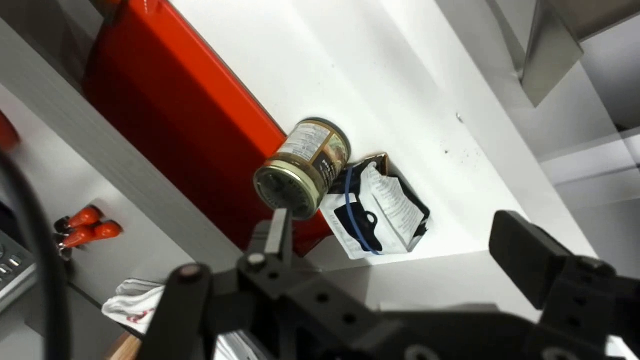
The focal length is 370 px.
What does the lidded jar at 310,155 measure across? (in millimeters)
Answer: About 65 mm, judging by the image.
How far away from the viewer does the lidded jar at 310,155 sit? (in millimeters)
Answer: About 362 mm.
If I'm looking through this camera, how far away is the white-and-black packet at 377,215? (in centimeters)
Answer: Roughly 37.7 cm from the viewpoint.
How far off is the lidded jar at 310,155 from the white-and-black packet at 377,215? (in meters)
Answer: Somewhere around 0.093 m.
